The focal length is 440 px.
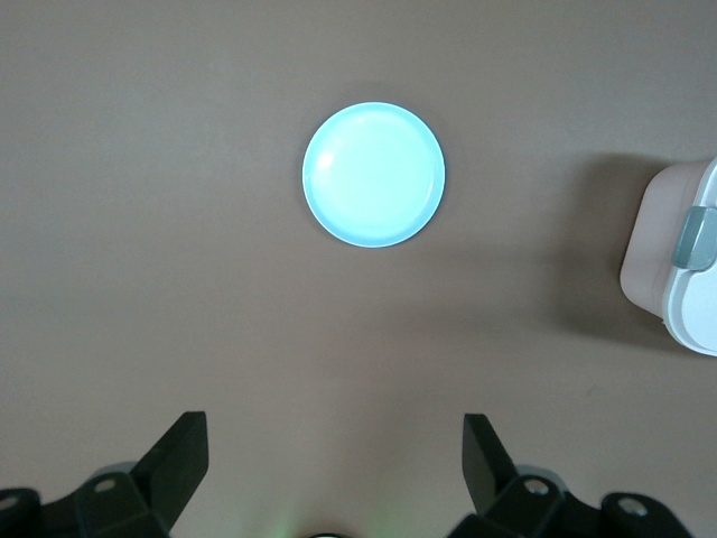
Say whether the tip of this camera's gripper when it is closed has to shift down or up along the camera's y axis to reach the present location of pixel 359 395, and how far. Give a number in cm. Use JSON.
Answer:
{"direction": "down", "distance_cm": 11.7}

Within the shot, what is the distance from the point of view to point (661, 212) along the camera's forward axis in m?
0.520

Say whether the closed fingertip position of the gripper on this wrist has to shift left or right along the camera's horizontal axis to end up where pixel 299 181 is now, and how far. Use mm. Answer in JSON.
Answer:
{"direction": "left", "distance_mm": 74}

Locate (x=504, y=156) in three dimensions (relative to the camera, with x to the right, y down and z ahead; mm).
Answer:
(191, -157, 580)

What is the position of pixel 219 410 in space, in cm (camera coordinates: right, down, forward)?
(-21.5, 20.5, 64.9)

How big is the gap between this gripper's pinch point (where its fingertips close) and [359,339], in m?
0.464

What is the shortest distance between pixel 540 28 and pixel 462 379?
0.484m

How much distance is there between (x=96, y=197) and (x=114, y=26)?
0.222 meters

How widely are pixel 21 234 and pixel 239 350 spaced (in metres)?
0.341

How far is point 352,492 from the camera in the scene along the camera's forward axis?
0.674 metres

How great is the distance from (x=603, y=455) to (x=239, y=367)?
569mm

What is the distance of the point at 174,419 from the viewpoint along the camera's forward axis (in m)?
0.652

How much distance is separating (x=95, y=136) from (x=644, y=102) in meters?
0.730

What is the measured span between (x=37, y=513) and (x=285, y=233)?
20.23 inches

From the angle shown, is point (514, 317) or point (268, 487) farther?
point (268, 487)

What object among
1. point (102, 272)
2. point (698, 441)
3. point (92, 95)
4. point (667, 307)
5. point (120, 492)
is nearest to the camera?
point (120, 492)

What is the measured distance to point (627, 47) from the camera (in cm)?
55.3

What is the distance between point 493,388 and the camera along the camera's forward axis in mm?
641

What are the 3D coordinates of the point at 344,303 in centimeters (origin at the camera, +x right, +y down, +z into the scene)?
(-2.5, 4.2, 61.8)

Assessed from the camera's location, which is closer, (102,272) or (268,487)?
(102,272)

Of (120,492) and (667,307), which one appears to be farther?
(667,307)

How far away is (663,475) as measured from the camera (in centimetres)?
66.7

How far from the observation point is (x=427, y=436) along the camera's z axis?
2.151 ft

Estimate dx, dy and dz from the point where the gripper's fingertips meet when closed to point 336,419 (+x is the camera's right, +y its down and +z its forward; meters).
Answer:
(-0.028, 0.157, 0.487)

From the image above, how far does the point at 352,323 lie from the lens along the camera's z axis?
0.623 meters

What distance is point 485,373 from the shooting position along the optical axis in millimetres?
636

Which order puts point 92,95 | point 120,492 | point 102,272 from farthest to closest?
point 102,272, point 92,95, point 120,492
